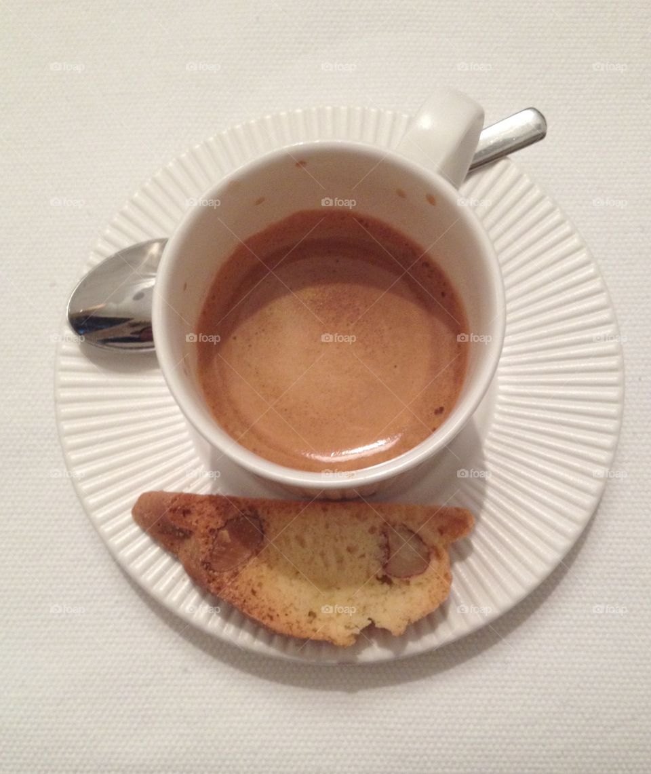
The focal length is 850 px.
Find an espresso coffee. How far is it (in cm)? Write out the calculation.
Position in the image: (331, 342)
Edge pixels: (199, 346), (466, 338)
Size in the image = sqrt((466 - 199)**2 + (346 - 338)**2) = 267 px
Physical size ~ 6.1 cm
Depth = focal length * physical size / size in the image = 850 * 6.1 / 267 = 19.4 cm
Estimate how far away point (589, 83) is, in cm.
21.3
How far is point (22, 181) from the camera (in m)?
0.213
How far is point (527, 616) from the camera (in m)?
0.184
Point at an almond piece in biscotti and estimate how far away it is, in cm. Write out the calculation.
Position in the image: (405, 553)
Edge pixels: (397, 525), (411, 576)
Size in the image = sqrt((411 - 397)**2 + (576 - 525)**2) = 53 px
Physical size ~ 1.1 cm
Depth = focal length * physical size / size in the image = 850 * 1.1 / 53 = 17.6 cm
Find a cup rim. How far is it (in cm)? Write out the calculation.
Position in the image: (325, 477)
Edge pixels: (154, 338), (502, 340)
Size in the image = sqrt((502 - 154)**2 + (340 - 338)**2) = 348 px
Physical size ~ 6.2 cm
Depth = focal length * physical size / size in the image = 850 * 6.2 / 348 = 15.1 cm
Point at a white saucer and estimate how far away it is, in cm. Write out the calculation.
Position in the image: (497, 451)
Edge pixels: (60, 420), (621, 393)
Size in the image = sqrt((621 - 60)**2 + (420 - 393)**2) = 562 px
Physical size ~ 12.0 cm
Depth = focal length * physical size / size in the image = 850 * 12.0 / 562 = 18.1 cm
